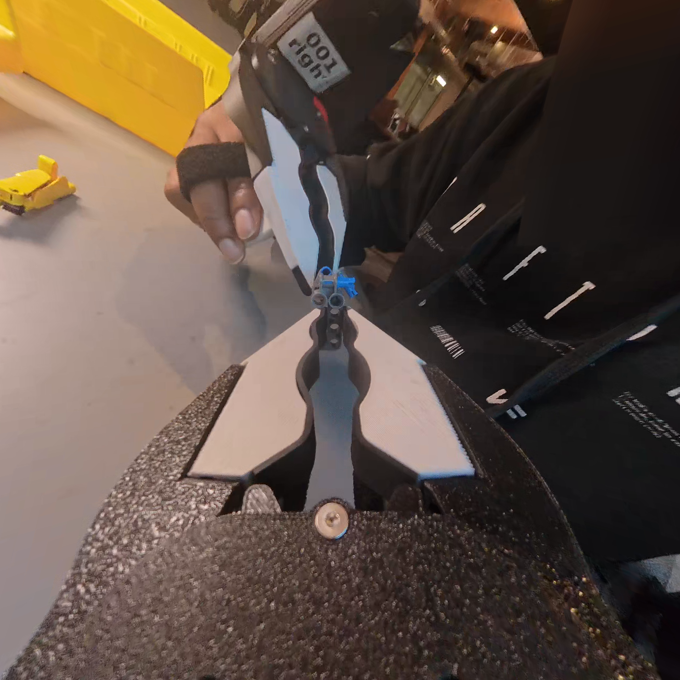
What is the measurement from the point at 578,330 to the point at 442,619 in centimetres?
22.8

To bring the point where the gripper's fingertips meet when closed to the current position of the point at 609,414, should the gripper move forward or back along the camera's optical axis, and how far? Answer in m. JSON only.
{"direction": "forward", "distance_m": 0.027}

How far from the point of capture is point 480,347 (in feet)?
0.77

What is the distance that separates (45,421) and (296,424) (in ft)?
0.46

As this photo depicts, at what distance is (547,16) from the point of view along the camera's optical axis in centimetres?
322.7

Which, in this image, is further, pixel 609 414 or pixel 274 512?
pixel 609 414

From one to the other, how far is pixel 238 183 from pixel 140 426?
0.468ft

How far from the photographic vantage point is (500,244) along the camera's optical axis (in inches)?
10.04

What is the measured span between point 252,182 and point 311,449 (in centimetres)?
15.4

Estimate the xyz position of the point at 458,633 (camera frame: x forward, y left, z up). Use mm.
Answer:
(40, -17, -41)

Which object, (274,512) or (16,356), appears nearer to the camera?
(274,512)

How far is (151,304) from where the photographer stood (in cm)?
20.4

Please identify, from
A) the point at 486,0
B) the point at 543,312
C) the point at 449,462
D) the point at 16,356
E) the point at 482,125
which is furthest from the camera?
the point at 486,0

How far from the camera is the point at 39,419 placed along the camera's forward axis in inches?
5.20

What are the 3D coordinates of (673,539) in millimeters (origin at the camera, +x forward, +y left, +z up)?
(170, -199, -119)

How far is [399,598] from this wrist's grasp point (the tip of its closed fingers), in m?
0.12

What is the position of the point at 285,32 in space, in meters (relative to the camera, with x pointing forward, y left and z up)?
(0.171, 0.033, 0.184)

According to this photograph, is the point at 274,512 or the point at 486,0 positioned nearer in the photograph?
the point at 274,512

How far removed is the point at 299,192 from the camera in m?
0.15

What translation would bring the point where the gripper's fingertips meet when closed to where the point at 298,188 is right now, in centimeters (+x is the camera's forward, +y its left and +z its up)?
(0.1, 2.2, 6.7)

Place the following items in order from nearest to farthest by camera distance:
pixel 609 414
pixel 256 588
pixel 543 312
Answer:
pixel 256 588 < pixel 609 414 < pixel 543 312

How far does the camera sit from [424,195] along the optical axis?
37.4 cm

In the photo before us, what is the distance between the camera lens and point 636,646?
0.613 ft

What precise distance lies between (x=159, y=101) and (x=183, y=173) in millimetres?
255

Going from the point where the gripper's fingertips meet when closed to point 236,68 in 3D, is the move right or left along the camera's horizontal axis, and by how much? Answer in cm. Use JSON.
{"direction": "left", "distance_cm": 5.4}

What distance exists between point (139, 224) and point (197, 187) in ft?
0.42

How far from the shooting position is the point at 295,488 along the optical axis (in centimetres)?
17.3
